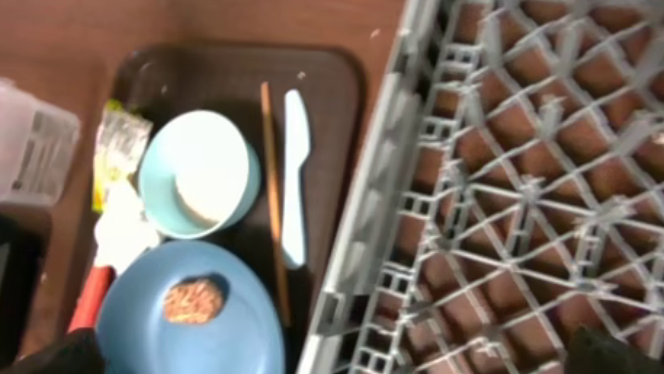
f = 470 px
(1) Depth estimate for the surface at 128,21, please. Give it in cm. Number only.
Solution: 57.4
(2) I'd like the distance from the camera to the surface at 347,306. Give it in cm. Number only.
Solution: 35.0
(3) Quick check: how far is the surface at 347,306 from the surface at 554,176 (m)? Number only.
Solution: 0.190
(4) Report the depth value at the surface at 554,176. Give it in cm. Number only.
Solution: 36.7
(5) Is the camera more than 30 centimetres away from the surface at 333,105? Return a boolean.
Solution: true
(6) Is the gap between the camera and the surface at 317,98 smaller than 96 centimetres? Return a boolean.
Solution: true
